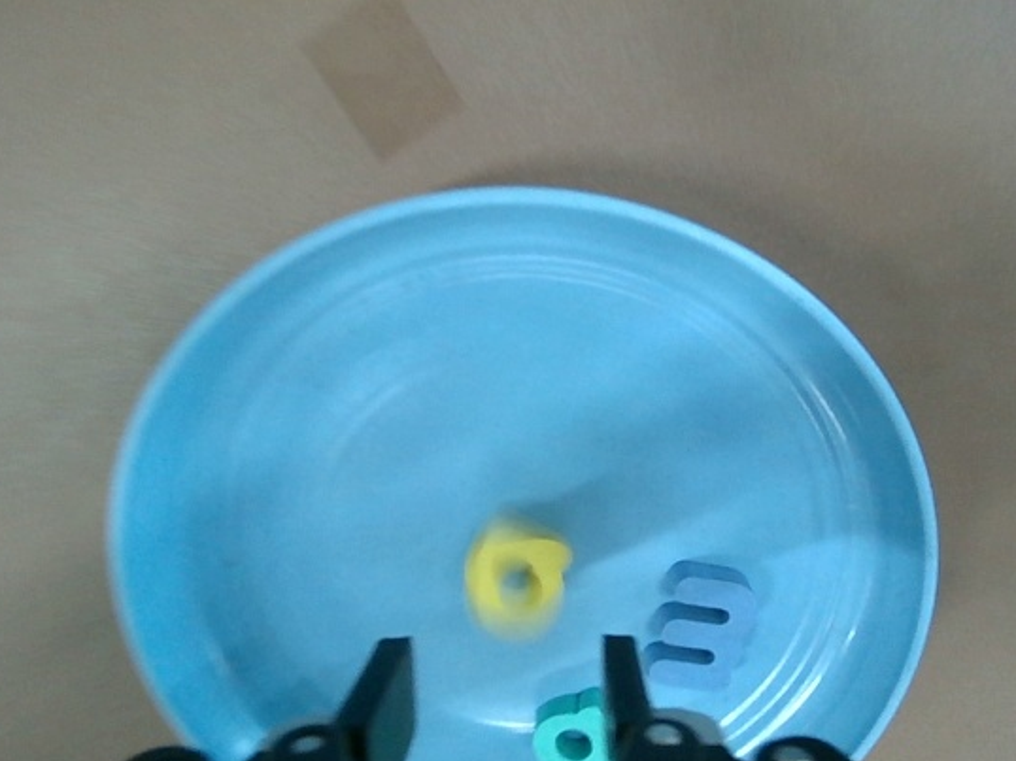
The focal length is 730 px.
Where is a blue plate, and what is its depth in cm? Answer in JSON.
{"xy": [321, 429], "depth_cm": 18.0}
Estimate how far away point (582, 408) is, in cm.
17.9
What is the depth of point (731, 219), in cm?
16.9
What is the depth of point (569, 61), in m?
0.16
